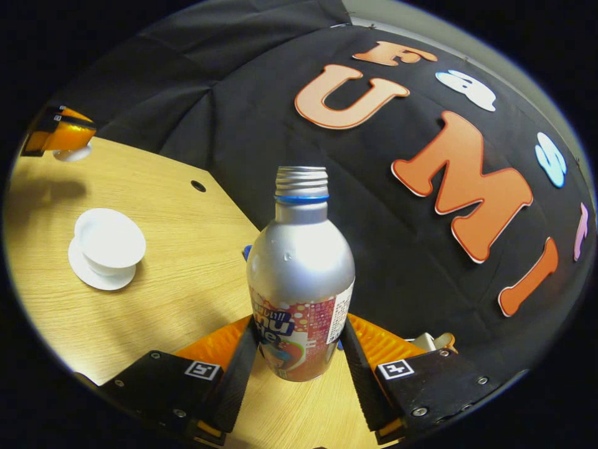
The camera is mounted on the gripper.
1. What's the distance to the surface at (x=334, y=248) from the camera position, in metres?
0.095 m.
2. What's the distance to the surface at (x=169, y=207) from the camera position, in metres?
0.372 m.
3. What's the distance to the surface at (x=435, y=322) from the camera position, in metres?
0.414 m.
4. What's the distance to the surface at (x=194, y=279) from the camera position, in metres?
0.265 m.
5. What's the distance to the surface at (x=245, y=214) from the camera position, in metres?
0.644 m.
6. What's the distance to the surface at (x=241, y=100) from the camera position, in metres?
0.586 m.
